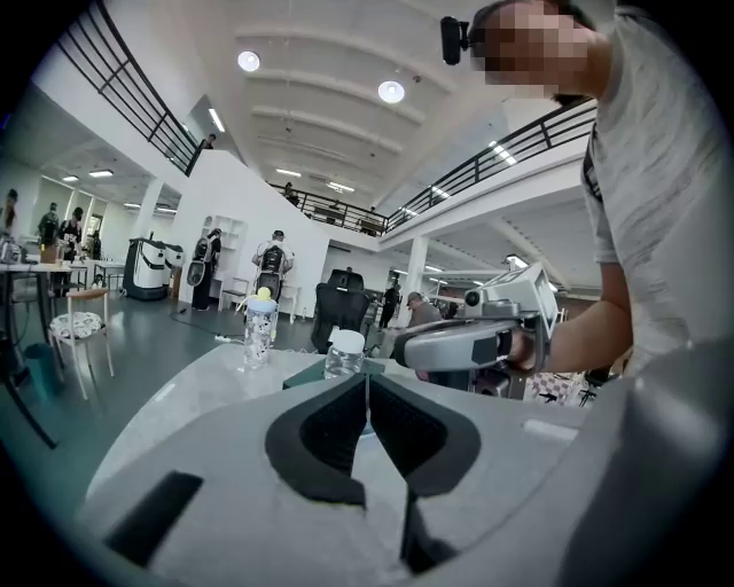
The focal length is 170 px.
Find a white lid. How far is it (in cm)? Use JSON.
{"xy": [348, 341], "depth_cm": 33.6}
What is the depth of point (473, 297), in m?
0.18
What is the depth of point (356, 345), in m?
0.34
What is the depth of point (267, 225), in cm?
345.1
